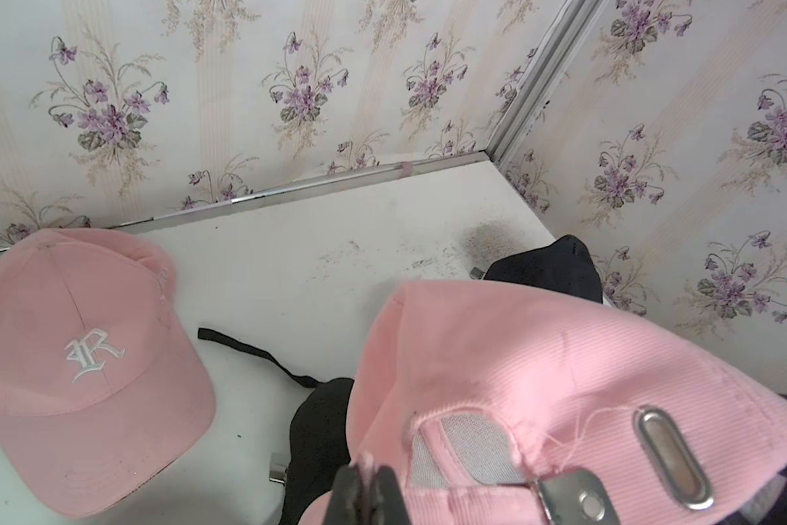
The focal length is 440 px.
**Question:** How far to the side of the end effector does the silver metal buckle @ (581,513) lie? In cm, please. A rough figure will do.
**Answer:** 6 cm right

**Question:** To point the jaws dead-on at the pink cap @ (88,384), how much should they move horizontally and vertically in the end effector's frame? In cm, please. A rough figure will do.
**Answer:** 24 cm left; 19 cm down

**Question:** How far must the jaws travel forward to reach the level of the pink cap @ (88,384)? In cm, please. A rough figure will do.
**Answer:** roughly 23 cm

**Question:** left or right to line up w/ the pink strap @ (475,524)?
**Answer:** right

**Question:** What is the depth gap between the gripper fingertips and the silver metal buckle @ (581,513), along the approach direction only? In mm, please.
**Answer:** roughly 11 mm

